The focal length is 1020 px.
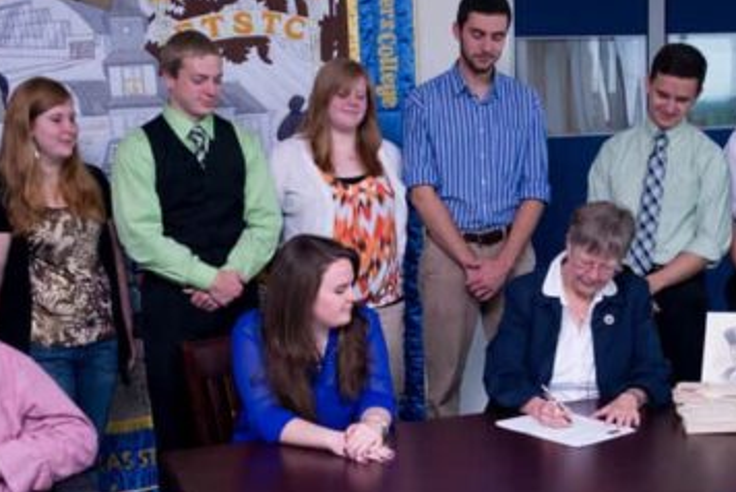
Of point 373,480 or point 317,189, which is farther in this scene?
point 317,189

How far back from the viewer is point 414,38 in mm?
4061

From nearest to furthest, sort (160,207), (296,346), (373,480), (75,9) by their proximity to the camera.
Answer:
(373,480) < (296,346) < (160,207) < (75,9)

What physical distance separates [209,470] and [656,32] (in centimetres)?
346

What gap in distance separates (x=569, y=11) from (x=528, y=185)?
1.48m

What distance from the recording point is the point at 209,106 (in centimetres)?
310

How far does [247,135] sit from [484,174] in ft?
2.60

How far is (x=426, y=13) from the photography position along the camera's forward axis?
4.07 metres

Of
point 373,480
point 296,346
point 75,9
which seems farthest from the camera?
point 75,9

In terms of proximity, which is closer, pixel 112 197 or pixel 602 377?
pixel 602 377

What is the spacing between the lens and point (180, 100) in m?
3.08

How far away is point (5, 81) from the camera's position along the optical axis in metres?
3.62

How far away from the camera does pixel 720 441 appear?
2.21 m

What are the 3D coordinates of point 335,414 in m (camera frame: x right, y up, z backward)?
(-0.08, -0.41, -2.45)

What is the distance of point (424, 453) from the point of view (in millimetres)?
2186

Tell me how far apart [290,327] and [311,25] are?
1.85m

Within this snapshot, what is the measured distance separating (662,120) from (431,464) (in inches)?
63.4

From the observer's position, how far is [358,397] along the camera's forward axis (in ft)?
8.09

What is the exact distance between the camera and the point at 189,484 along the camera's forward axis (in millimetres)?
2055

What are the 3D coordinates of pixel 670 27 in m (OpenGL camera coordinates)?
(1.43, 1.02, -4.81)

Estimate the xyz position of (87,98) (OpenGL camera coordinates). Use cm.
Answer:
(-100, 52, -373)

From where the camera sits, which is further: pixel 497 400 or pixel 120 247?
pixel 120 247

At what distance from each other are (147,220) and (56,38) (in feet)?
3.34
